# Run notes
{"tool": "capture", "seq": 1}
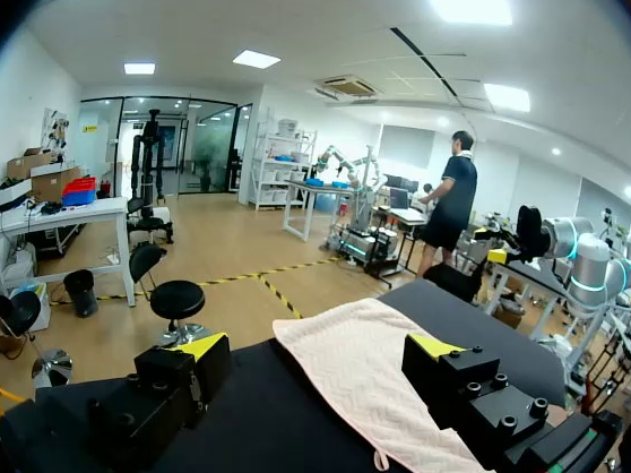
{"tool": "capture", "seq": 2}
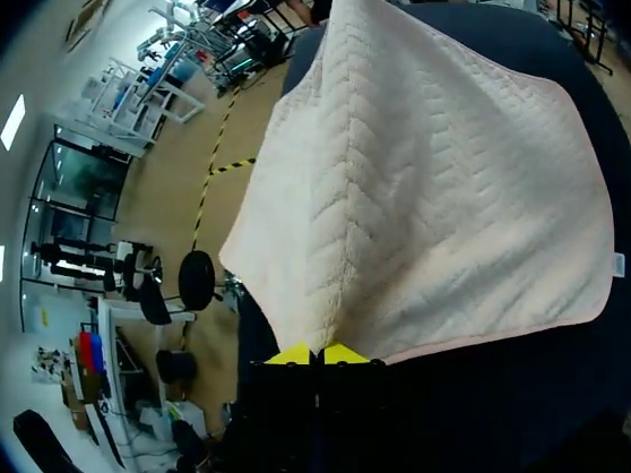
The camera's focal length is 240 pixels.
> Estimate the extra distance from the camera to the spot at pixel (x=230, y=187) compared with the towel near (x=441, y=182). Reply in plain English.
The spot at pixel (x=230, y=187) is farther from the camera than the towel near (x=441, y=182) by 150 centimeters.
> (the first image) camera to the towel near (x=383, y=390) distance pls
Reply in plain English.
Looking through the camera, the towel near (x=383, y=390) is about 34 centimeters away.
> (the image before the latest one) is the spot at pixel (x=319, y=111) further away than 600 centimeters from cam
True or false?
False
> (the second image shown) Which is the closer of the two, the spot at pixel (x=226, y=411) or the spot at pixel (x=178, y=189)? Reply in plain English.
Between the spot at pixel (x=226, y=411) and the spot at pixel (x=178, y=189), the one closer to the camera is the spot at pixel (x=226, y=411).
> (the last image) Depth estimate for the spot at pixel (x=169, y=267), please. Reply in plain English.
Measured from the camera, the spot at pixel (x=169, y=267) is 190 centimeters away.
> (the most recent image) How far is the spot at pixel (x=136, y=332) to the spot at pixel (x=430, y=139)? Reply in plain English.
The direct distance between the spot at pixel (x=136, y=332) and the spot at pixel (x=430, y=139) works out to 326 centimeters.
